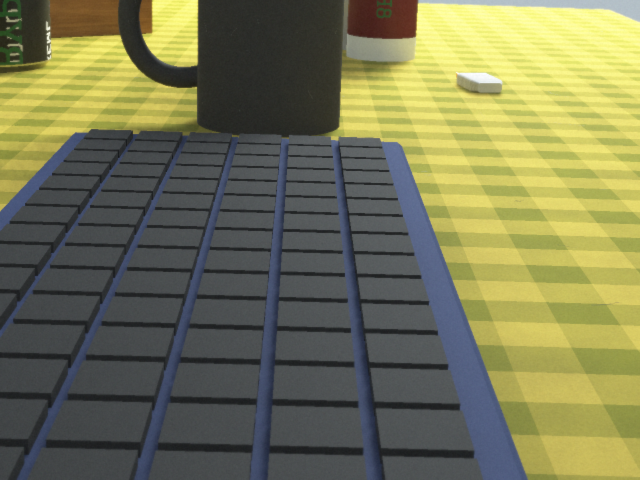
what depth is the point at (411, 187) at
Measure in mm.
Around 391 millimeters.
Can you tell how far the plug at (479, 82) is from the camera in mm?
Around 664 millimeters.
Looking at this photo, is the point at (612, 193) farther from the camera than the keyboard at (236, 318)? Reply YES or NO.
YES
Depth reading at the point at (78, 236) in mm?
314 millimeters or so.
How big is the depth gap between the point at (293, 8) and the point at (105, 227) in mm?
About 192 millimeters.
